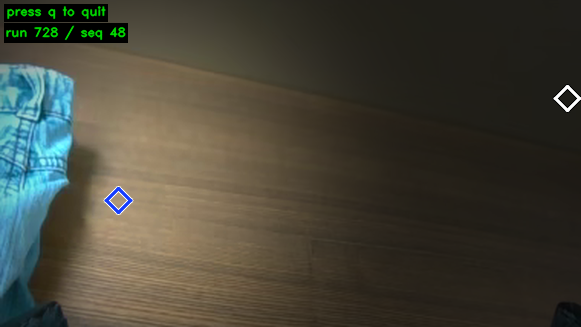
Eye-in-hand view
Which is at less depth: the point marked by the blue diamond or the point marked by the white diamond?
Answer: the point marked by the blue diamond
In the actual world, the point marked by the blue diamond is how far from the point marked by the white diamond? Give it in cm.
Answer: approx. 57.3 centimeters
